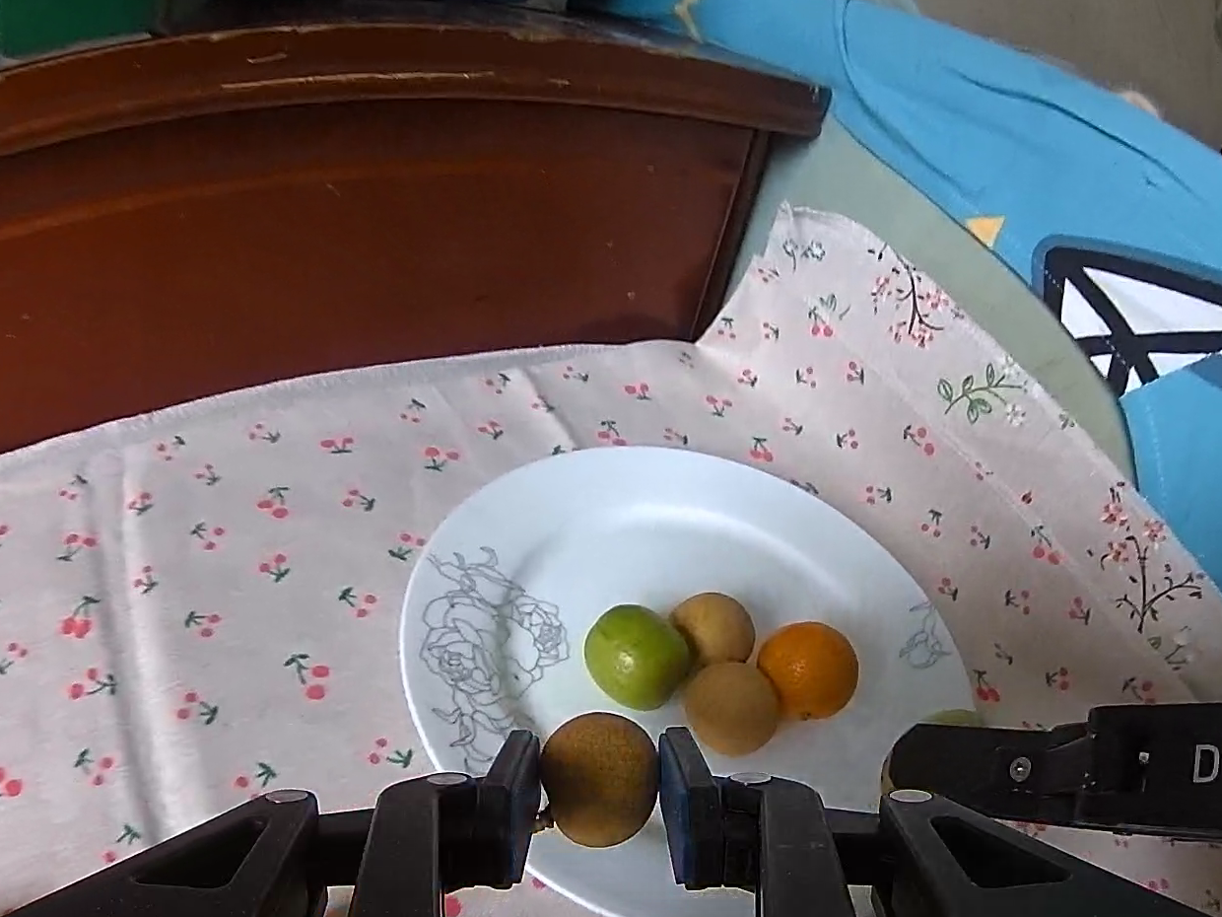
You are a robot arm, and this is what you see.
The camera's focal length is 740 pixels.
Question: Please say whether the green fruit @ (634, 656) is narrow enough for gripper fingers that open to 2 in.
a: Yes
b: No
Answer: a

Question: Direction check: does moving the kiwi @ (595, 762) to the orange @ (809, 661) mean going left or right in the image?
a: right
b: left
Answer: a

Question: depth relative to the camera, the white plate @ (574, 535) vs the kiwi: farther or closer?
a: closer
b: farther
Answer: b

